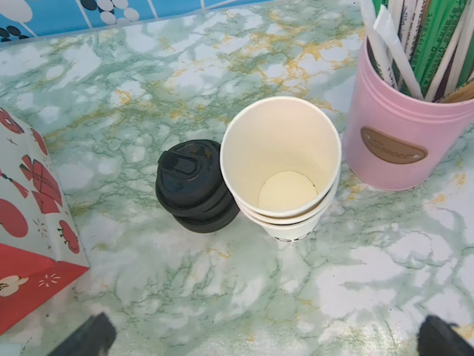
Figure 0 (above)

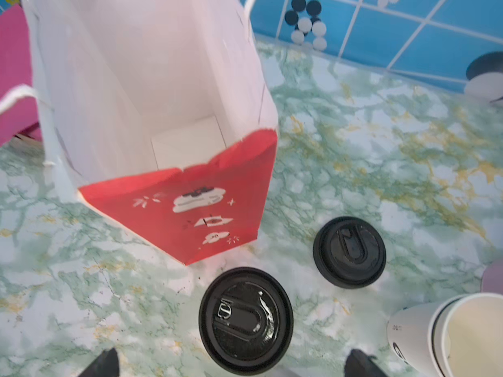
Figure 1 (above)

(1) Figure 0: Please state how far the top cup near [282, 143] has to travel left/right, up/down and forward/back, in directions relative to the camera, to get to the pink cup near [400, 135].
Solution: Right 9.1 cm, then up 0.5 cm, then back 3.9 cm
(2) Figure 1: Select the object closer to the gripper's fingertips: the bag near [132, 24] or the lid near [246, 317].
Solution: The lid
